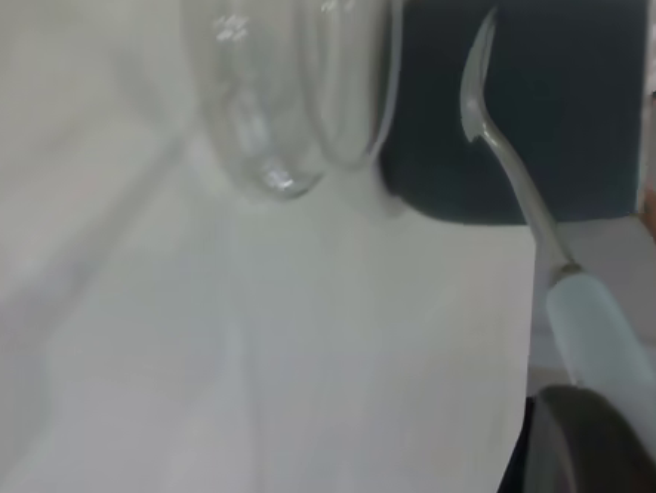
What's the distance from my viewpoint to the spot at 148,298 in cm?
~19 centimeters
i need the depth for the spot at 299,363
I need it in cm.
~28 centimeters
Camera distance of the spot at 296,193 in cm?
~26 centimeters
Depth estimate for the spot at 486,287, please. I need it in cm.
~62 centimeters
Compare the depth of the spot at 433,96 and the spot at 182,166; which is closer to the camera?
the spot at 182,166
